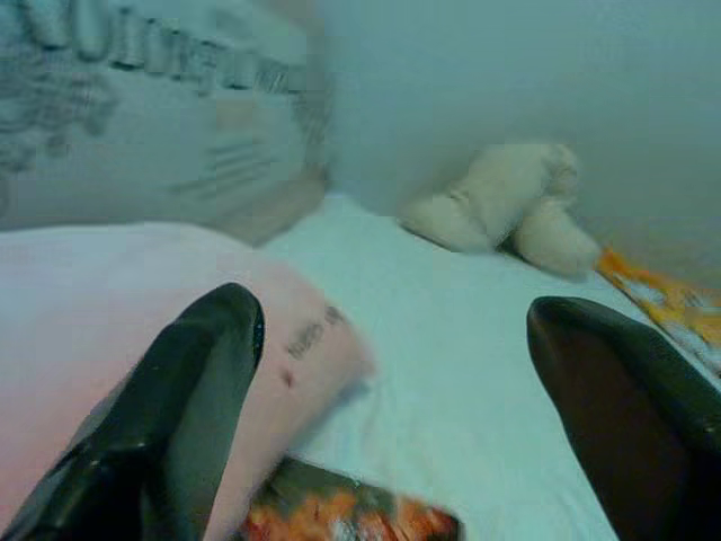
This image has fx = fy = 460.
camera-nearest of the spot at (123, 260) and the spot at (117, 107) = spot at (123, 260)
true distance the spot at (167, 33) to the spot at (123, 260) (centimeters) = 30.3
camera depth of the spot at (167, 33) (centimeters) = 46.8
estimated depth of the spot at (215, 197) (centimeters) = 65.8
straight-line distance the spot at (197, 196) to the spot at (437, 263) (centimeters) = 43.7
